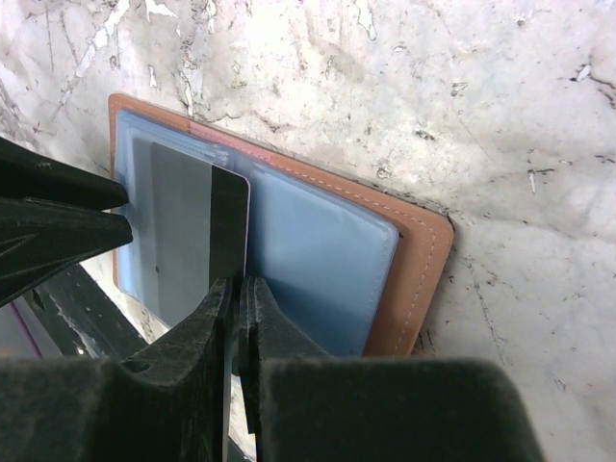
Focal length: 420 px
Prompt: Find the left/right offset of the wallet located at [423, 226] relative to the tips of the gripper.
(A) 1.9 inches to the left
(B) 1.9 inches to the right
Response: B

